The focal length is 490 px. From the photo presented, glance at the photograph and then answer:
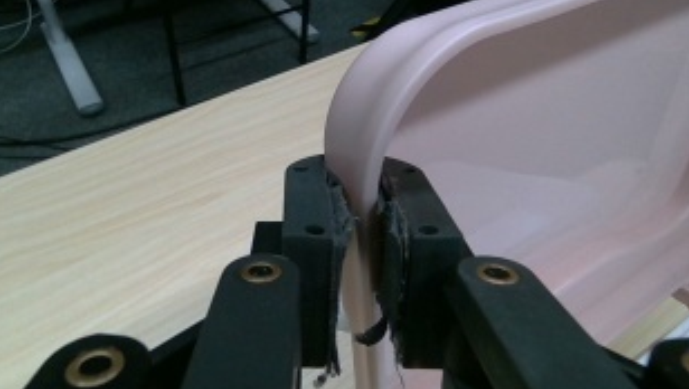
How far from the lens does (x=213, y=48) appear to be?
1.556 metres

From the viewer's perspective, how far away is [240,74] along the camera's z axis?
1480mm

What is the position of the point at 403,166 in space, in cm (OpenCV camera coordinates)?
(1.2, -0.6, 10.5)

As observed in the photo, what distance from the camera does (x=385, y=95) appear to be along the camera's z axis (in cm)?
8.9

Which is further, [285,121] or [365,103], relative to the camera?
[285,121]

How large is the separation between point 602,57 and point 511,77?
50 mm

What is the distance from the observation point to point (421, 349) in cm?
8.3

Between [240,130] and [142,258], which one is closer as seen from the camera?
[142,258]

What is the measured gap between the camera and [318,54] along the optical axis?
5.179 feet

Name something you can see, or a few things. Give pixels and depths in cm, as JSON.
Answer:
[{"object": "pink lid", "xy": [596, 130], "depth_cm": 19.2}]

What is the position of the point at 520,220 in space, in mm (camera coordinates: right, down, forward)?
(66, 10, 191)

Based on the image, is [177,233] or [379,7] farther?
[379,7]

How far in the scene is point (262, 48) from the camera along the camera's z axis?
1579mm

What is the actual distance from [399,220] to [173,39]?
1.296 metres

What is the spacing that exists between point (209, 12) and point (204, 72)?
1.143 feet

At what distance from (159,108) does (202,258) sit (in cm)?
113.2

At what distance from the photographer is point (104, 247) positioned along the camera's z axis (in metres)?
0.359

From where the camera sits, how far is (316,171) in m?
0.104
